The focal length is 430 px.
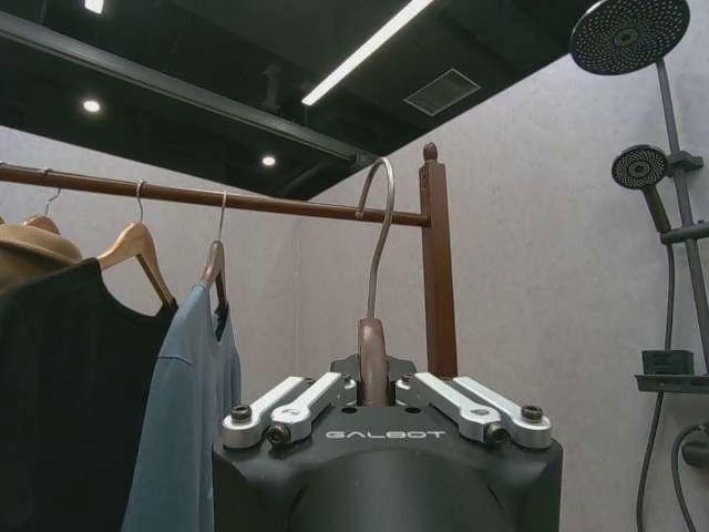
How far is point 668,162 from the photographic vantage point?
1003mm

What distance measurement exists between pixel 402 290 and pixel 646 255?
96.8 cm

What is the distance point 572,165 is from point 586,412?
0.758 m

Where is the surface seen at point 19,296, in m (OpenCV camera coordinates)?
(-0.307, 0.026, 0.400)

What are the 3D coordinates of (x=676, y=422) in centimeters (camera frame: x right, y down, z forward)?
(80.5, 38.0, 106.1)

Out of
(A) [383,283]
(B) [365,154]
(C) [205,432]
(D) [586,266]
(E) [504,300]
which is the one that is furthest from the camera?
(B) [365,154]

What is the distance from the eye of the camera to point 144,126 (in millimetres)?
5262

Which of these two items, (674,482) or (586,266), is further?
(586,266)

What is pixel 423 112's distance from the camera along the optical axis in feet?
14.602

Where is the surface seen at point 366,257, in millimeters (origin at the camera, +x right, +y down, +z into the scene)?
(80, -54, 2104)

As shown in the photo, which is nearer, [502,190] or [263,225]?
[502,190]

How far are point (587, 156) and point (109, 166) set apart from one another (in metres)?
2.102

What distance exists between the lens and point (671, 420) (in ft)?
3.503

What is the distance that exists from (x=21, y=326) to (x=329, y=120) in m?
4.933

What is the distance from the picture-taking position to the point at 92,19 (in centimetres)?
373.6

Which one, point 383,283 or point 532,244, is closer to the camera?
point 532,244

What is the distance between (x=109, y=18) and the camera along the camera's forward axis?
372.8 centimetres

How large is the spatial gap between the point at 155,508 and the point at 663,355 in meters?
1.114

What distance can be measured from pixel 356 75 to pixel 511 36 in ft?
4.430

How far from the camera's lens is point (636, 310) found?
1.173 meters

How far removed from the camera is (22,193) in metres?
1.914

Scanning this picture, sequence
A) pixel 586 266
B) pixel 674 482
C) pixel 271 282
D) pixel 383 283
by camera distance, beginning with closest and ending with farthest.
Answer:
pixel 674 482, pixel 586 266, pixel 383 283, pixel 271 282

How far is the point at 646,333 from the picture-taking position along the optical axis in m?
1.146
